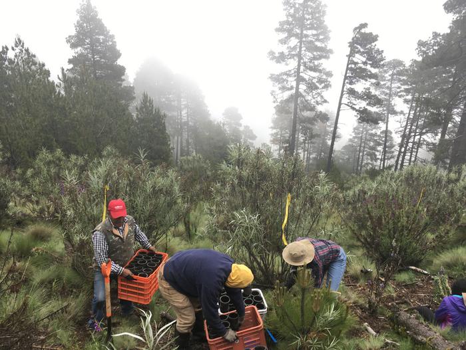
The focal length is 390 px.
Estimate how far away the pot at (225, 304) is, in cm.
407.0
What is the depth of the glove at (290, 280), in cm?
490.0
